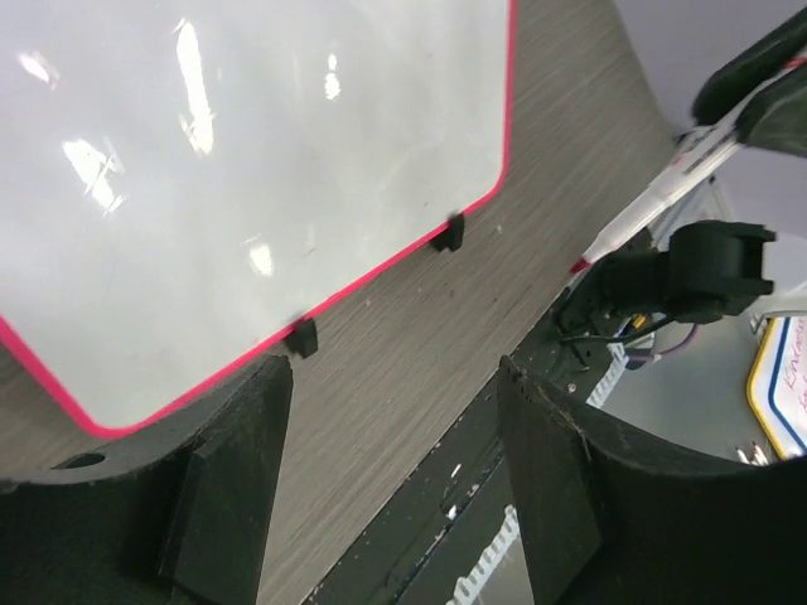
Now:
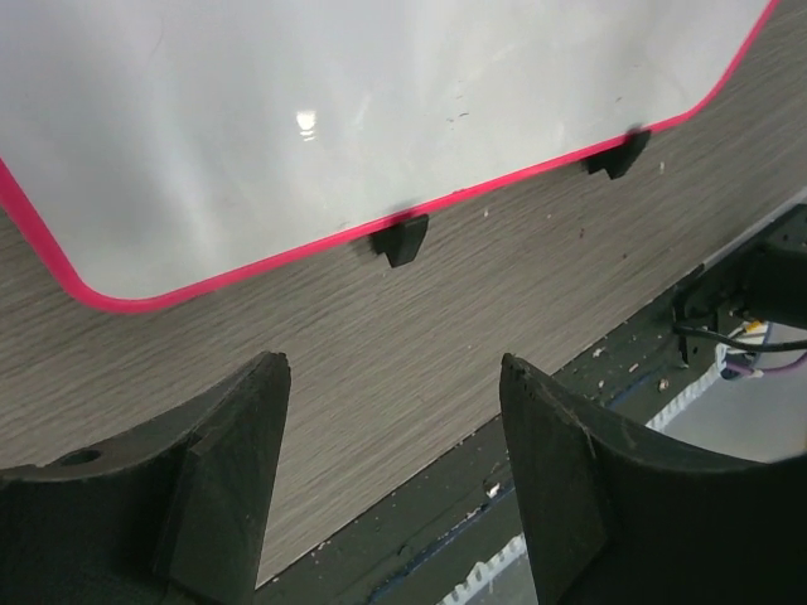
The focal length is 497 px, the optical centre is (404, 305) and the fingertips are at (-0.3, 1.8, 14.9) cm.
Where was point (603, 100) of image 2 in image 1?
[414, 208]
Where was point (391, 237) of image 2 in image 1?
[296, 338]
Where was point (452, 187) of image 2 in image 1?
[327, 294]
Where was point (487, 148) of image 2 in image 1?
[348, 257]
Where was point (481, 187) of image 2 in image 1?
[350, 287]
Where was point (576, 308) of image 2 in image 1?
[469, 349]
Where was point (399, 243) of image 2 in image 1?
[303, 341]
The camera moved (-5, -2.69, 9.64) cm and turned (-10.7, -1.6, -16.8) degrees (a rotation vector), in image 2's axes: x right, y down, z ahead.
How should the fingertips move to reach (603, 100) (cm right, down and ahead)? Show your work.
Same point in image 1: (414, 208)
Lens distortion: small
With the camera's turn undone = (414, 208) rotated by (10.7, 1.6, 16.8) degrees = (472, 118)
Parallax in x = 472 - 603 = -131 px
Pixels from centre = 472 - 404 = 68 px
Depth = (focal length × move right - pixels from centre × move ahead) / parallax = (497 × (-5) - 68 × 9.64) / (-131) = (-2485 - 655.52) / (-131) = -3140.52 / (-131) = 24.0 cm
Right of the camera = (x - centre x) × depth / focal length = (603 - 404) × 24.0 / 497 = 9.6 cm
Down from the camera = (y - centre y) × depth / focal length = (100 - 305) × 24.0 / 497 = -9.9 cm
From the fingertips = (right, down, depth) - fingertips = (9.6, -9.9, 24.0) - (-0.3, 1.8, 14.9) = (9.9, -11.7, 9.1) cm
Would closing now pinch that exact spot? no
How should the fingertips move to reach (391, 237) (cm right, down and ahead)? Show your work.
Same point in image 1: (296, 338)
Lens distortion: small
With the camera's turn undone = (296, 338) rotated by (10.7, 1.6, 16.8) degrees = (318, 215)
Parallax in x = 318 - 391 = -73 px
Pixels from centre = 318 - 404 = -86 px
Depth = (focal length × move right - pixels from centre × move ahead) / parallax = (497 × (-5) - (-86) × 9.64) / (-73) = (-2485 - (-829.04)) / (-73) = -1655.96 / (-73) = 22.7 cm
Right of the camera = (x - centre x) × depth / focal length = (391 - 404) × 22.7 / 497 = -0.6 cm
Down from the camera = (y - centre y) × depth / focal length = (237 - 305) × 22.7 / 497 = -3.1 cm
From the fingertips = (right, down, depth) - fingertips = (-0.6, -3.1, 22.7) - (-0.3, 1.8, 14.9) = (-0.3, -4.9, 7.8) cm
Would closing now pinch that exact spot? no
